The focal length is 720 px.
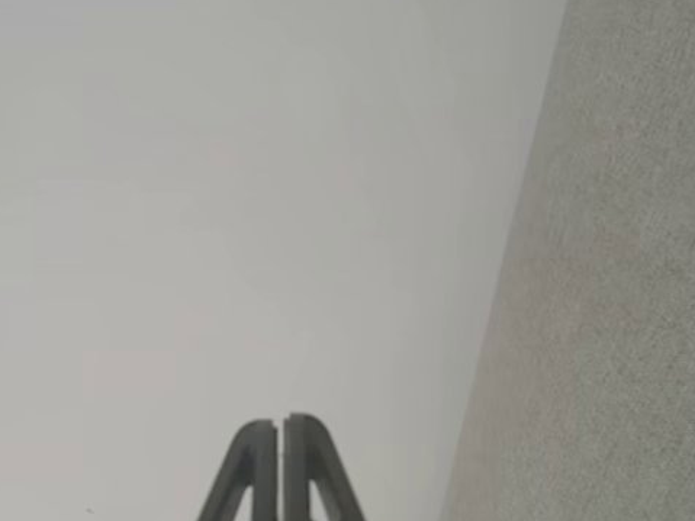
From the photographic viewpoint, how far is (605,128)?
0.29m

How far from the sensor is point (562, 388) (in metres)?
0.31

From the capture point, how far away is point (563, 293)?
12.66 inches

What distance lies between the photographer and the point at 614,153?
285 mm

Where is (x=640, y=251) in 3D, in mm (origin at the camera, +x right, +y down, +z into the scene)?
(100, -3, 258)

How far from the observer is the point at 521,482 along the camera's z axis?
35.6cm

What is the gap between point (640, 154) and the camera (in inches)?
10.41

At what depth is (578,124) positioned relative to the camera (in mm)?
323

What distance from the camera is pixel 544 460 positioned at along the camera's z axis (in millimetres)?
327

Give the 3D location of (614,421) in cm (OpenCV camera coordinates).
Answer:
(9.6, 5.9, 26.7)

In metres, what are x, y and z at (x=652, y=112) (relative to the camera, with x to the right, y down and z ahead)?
(0.103, -0.050, 0.260)

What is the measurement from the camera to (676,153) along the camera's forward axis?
243 mm

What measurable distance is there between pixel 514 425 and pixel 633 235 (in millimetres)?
142
